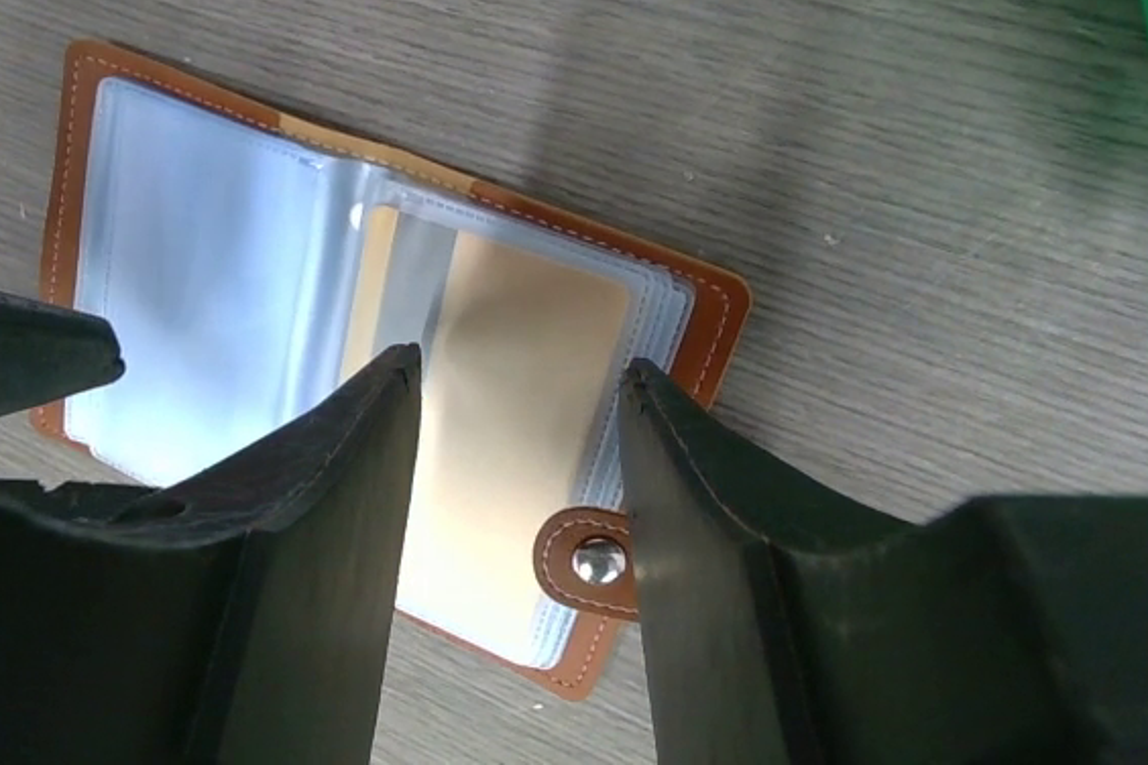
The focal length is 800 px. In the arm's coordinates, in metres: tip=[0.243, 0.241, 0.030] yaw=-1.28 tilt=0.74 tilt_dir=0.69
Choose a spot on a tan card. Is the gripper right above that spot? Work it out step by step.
Tan card: pixel (507, 399)
Spot straight below the gripper: (534, 356)
Gap right in the picture: about -0.006 m
Gap up in the picture: about -0.010 m
Picture right, in the arm's axes = (cos(yaw), sin(yaw)) = (cos(-1.28), sin(-1.28)) = (0.287, -0.958)
Picture up, in the arm's axes = (-sin(yaw), cos(yaw)) = (0.958, 0.287)
Move = gap right * picture right + gap up * picture up = -0.006 * (0.287, -0.958) + (-0.010) * (0.958, 0.287) = (-0.011, 0.003) m
Target = tip + move = (0.243, 0.241) + (-0.011, 0.003) = (0.232, 0.244) m
Length of the move = sqrt((-0.011)^2 + 0.003^2) = 0.011 m
Lined up (within 0.02 m)? 0.011 < 0.02, so yes
